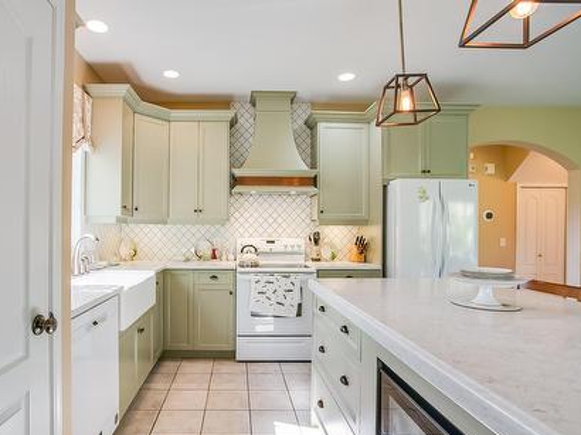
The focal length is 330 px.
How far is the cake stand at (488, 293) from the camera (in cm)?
137.4
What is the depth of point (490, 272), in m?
1.36
